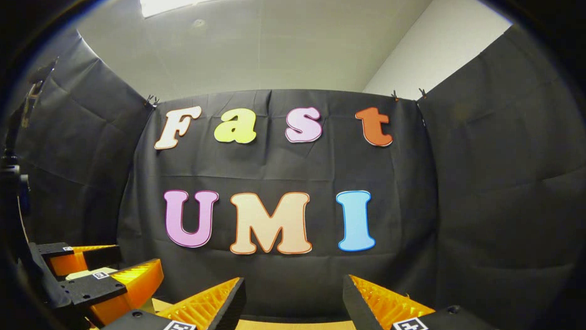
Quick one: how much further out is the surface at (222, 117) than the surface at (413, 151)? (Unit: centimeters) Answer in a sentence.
The extra depth of the surface at (222, 117) over the surface at (413, 151) is 25 cm.
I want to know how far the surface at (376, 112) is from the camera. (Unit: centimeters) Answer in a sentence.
Judging by eye, the surface at (376, 112) is 114 cm from the camera.
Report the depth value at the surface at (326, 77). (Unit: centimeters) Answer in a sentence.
The camera depth at the surface at (326, 77) is 255 cm.
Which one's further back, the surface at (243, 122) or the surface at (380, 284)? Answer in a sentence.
Of the surface at (243, 122) and the surface at (380, 284), the one sitting further away is the surface at (243, 122).
